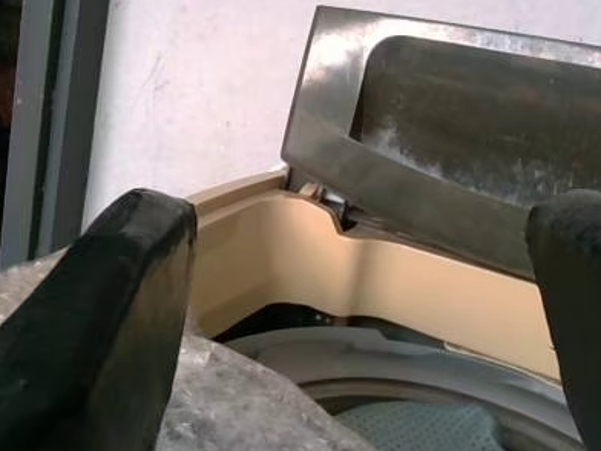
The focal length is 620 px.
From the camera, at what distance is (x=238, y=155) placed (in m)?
0.76

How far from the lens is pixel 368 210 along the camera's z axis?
1.699ft

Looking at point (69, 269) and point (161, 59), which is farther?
point (161, 59)

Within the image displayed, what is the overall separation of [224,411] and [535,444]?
366 millimetres

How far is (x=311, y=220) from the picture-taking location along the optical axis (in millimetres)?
520

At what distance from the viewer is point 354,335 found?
533mm

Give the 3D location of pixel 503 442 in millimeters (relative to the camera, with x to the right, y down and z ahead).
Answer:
(155, 164, 481)

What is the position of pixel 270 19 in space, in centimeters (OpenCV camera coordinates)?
(-3.5, -24.2, 71.2)

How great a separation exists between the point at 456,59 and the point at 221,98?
1.150 feet

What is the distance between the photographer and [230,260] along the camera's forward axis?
47.3 cm

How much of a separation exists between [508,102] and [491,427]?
9.55 inches

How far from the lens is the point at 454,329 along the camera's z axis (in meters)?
0.51

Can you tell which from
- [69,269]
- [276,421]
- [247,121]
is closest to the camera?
[69,269]

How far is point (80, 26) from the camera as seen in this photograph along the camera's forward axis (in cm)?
75.9

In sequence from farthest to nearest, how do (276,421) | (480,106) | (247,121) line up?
(247,121), (480,106), (276,421)

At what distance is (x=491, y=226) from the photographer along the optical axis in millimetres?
480

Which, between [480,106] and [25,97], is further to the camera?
[25,97]

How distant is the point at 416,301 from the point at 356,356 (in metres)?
0.07

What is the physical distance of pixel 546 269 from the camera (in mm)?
96

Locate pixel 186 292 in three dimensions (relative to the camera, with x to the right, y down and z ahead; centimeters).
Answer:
(-1.8, 1.0, 9.9)

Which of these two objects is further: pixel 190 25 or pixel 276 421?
pixel 190 25

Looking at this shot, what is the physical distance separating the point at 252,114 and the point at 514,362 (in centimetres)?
41.3

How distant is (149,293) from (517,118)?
44.9cm
